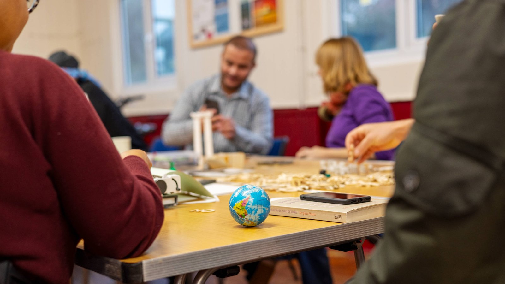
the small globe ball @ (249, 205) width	0.07 m
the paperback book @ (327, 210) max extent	0.20 m
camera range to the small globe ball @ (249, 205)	1.29 m
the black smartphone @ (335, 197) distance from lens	1.42 m
